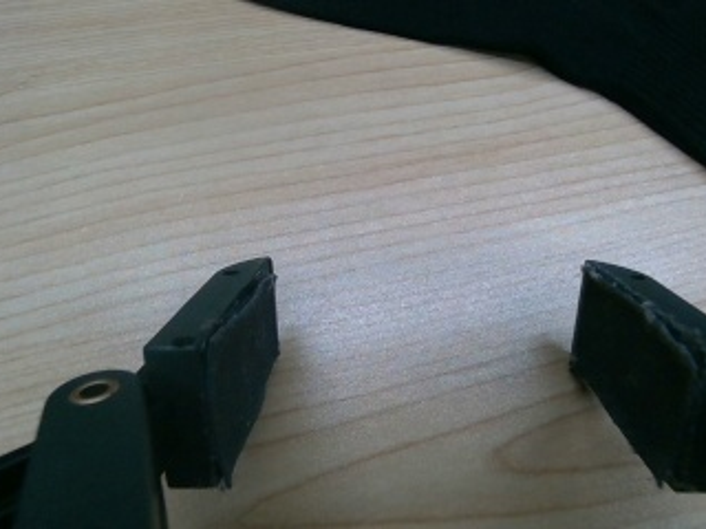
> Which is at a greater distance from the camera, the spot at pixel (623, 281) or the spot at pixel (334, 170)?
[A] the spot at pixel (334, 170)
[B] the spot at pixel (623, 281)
A
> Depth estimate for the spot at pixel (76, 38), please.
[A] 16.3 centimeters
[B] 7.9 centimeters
A
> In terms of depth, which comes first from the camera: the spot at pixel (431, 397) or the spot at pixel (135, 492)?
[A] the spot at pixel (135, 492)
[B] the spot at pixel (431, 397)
A
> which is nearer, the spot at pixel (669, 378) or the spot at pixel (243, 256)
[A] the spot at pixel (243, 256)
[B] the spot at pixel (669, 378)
B
